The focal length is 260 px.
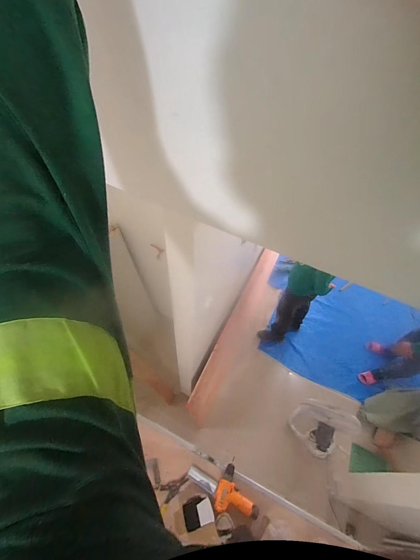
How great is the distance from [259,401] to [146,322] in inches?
47.43

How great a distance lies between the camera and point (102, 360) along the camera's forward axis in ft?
0.574

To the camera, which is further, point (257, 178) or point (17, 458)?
point (257, 178)

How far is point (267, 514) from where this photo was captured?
3.686 feet

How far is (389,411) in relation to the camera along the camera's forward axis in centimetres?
202.3

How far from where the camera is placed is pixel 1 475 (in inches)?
5.21

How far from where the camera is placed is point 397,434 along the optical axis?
199.1 cm

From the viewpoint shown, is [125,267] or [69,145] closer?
[69,145]

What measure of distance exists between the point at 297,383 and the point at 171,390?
128.7 cm

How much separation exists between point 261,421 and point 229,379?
0.419 metres

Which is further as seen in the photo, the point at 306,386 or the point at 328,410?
the point at 306,386

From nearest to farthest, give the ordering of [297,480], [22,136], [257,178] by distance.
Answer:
[22,136] → [257,178] → [297,480]

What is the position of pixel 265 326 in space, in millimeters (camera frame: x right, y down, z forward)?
(588, 491, 2709)

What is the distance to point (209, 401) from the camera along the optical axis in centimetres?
218.1

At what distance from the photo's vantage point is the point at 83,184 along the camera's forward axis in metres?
0.197

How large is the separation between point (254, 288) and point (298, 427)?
1.240 m

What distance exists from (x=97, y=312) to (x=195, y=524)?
129.6 centimetres

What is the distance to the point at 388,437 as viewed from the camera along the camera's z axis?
2.017m

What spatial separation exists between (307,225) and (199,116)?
242 mm

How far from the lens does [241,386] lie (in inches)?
91.19

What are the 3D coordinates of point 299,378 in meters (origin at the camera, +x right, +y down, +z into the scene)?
(0.902, 0.995, 2.590)

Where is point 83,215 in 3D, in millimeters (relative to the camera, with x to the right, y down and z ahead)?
(-96, -49, 194)

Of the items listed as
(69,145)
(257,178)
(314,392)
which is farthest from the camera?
(314,392)
